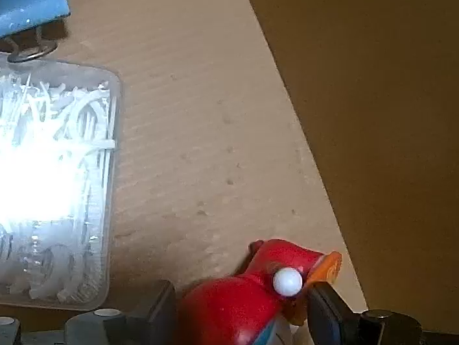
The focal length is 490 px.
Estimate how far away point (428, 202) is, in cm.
15.8
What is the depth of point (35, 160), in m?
0.154
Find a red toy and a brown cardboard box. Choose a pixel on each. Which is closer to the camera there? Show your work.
Red toy: pixel (235, 323), depth ≈ 13.0 cm
Brown cardboard box: pixel (317, 1), depth ≈ 17.3 cm
Compare the depths: 13.0 < 17.3
Closer to the camera: red toy
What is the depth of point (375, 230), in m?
0.192
